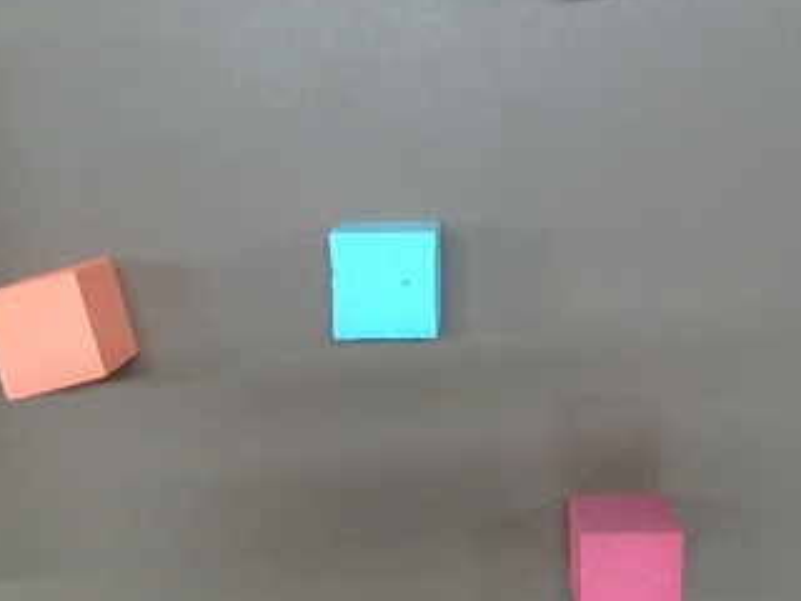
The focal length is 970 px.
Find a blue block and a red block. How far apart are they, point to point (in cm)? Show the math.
Blue block: at (384, 281), depth ≈ 52.9 cm
Red block: at (627, 564), depth ≈ 55.4 cm
Gap in the image plane ≈ 21.2 cm
Depth gap = 55.4 − 52.9 = 2.5 cm
Distance = √(gap in the image plane² + depth gap²) = √(21.2² + 2.5²) = 21.3 cm
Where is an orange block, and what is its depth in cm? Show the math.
Position in the image: (53, 329)
Edge pixels: (43, 273), (75, 386)
Size in the image = √((75 − 43)² + (386 − 273)²) = 117 px
Real size ≈ 6.5 cm
Depth = focal length × real size / size in the image = 970 × 6.5 / 117 = 53.9 cm
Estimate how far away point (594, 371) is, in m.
0.60
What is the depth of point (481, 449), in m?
0.61
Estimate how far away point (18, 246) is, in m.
0.59
